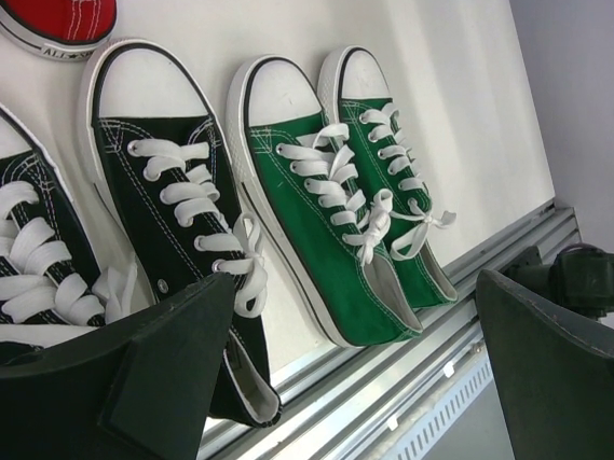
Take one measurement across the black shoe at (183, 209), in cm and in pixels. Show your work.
Actual size ~ 23.6 cm
Edge pixels: (102, 48), (280, 402)
Apparent size = sqrt((280 - 102)**2 + (402 - 48)**2) = 396 px
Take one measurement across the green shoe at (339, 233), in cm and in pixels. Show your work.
Actual size ~ 24.8 cm
Edge pixels: (243, 66), (401, 340)
Apparent size = sqrt((401 - 243)**2 + (340 - 66)**2) = 316 px
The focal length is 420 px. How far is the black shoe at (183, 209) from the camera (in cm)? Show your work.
Distance = focal length * actual size / apparent size = 420 * 23.6 / 396 = 25.0 cm
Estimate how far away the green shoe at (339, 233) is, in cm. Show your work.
Distance = focal length * actual size / apparent size = 420 * 24.8 / 316 = 33.0 cm
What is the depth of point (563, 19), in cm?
72.7
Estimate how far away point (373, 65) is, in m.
0.401
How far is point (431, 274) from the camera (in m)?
0.399
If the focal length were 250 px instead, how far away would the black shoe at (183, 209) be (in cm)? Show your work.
Distance = focal length * actual size / apparent size = 250 * 23.6 / 396 = 14.9 cm
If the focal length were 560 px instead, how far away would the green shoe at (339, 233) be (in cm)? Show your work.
Distance = focal length * actual size / apparent size = 560 * 24.8 / 316 = 43.9 cm
